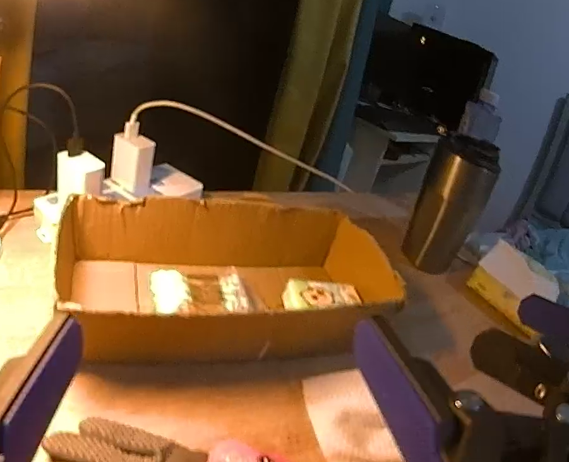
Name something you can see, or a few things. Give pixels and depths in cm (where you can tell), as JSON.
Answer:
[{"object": "clear packet", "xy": [199, 290]}, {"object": "shallow cardboard box", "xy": [218, 347], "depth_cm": 25.5}, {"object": "small yellow printed pack", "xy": [319, 295], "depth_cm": 32.7}]

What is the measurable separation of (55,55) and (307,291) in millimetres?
644

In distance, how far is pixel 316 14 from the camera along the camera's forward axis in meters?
0.832

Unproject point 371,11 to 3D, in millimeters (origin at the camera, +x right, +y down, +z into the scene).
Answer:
(274, -616, 960)

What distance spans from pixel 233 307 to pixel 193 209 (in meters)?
0.097

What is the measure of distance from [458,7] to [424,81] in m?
0.542

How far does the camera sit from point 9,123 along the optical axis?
0.375 meters

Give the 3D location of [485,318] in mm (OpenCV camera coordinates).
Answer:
(253, 107, 424)

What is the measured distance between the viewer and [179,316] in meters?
0.216

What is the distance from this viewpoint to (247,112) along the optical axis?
1.039 metres

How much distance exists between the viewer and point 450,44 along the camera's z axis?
5.210 ft

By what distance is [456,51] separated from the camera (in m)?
1.579

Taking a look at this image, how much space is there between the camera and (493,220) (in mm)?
2001

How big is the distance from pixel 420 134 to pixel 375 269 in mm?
1143

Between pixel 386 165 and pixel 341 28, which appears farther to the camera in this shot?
pixel 386 165

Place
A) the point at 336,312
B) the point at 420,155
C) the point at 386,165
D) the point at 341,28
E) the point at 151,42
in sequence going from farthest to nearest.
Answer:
1. the point at 420,155
2. the point at 386,165
3. the point at 341,28
4. the point at 151,42
5. the point at 336,312

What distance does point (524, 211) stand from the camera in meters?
1.844

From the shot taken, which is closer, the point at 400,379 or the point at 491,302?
the point at 400,379
